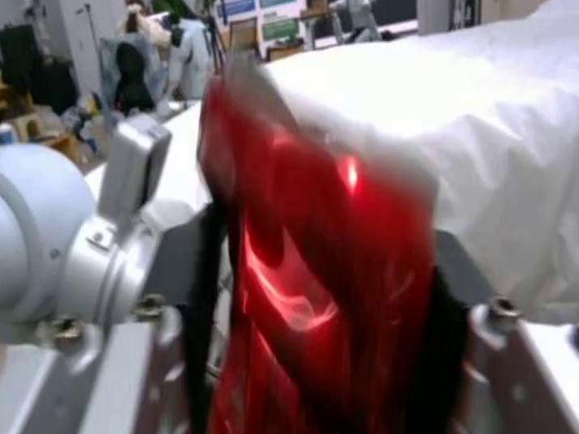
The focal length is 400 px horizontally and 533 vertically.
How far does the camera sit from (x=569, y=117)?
45.6cm

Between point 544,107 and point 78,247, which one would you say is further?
point 544,107

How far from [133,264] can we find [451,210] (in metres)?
0.363

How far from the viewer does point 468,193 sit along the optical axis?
465 millimetres

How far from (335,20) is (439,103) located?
13.321 ft

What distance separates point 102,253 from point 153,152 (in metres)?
0.061

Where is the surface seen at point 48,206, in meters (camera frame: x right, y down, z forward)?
(-0.154, -0.005, 0.242)

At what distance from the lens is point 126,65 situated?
2706mm

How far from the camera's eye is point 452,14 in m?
4.016

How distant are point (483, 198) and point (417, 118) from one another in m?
0.106

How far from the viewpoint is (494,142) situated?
0.464 meters

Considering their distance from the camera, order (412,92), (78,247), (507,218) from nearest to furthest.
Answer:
1. (78,247)
2. (507,218)
3. (412,92)

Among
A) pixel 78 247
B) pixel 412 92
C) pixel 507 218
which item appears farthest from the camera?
pixel 412 92

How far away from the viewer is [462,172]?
0.467m

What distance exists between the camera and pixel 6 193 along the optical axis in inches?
9.18

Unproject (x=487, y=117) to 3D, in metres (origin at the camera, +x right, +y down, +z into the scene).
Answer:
(0.233, -0.088, 0.477)

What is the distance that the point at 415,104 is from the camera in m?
0.558

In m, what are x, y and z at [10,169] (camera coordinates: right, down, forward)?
(-0.176, -0.023, 0.237)

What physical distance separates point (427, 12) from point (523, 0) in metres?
1.308

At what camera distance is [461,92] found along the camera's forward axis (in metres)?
0.553

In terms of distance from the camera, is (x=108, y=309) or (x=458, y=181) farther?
(x=458, y=181)

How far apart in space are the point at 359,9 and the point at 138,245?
4.265 meters
